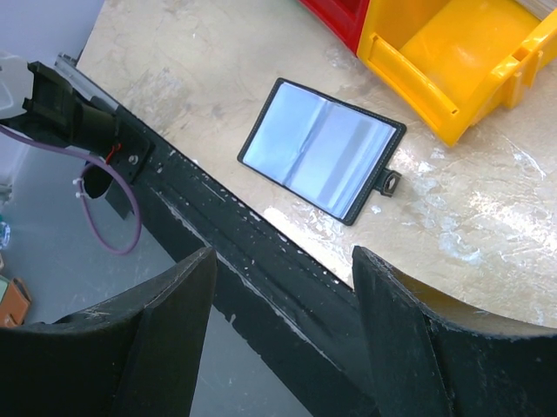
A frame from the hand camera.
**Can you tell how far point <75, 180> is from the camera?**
roughly 21.8 inches

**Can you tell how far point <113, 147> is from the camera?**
roughly 19.8 inches

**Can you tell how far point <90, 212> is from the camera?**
roughly 21.1 inches

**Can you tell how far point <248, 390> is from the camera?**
roughly 13.5 inches

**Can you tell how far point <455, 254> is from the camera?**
roughly 10.6 inches

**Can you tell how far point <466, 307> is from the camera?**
roughly 3.3 inches

